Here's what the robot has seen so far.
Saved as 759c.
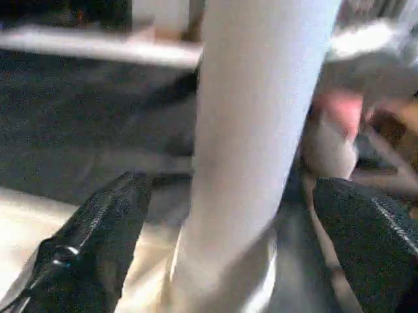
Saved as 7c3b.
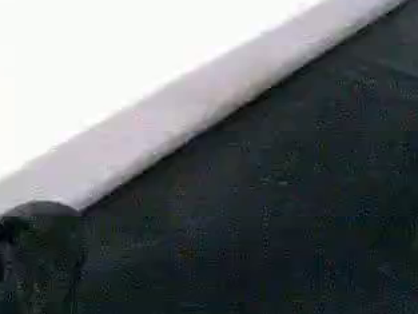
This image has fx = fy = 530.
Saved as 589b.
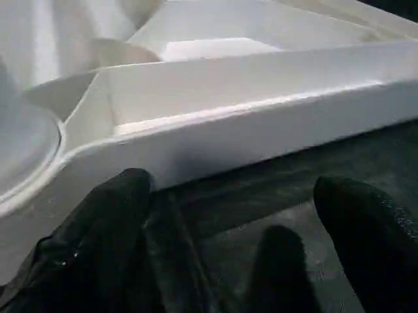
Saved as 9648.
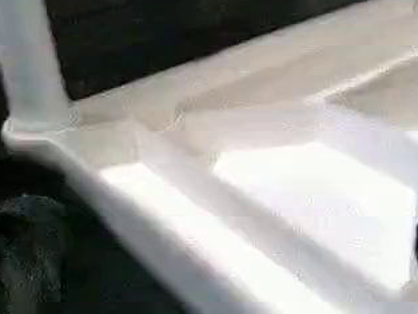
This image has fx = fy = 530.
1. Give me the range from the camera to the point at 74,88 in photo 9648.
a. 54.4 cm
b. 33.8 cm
a. 54.4 cm
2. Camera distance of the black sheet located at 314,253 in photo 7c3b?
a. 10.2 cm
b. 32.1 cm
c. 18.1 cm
c. 18.1 cm
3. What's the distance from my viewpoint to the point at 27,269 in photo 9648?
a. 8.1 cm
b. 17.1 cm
a. 8.1 cm
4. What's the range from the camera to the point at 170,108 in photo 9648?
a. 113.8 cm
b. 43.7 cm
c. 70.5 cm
b. 43.7 cm
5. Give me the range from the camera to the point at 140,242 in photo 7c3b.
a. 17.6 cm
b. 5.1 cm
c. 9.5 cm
a. 17.6 cm
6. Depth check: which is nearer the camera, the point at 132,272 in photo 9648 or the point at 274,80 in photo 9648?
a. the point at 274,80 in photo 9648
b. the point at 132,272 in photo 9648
b. the point at 132,272 in photo 9648
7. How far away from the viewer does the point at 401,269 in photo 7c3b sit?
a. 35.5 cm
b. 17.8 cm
b. 17.8 cm
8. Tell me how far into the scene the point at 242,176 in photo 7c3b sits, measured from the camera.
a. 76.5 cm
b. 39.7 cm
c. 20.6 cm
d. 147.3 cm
c. 20.6 cm
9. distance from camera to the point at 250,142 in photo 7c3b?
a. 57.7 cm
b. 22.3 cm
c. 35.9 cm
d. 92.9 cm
b. 22.3 cm
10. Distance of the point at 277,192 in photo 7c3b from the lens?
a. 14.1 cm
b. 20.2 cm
b. 20.2 cm
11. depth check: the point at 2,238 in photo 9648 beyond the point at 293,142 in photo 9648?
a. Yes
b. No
b. No
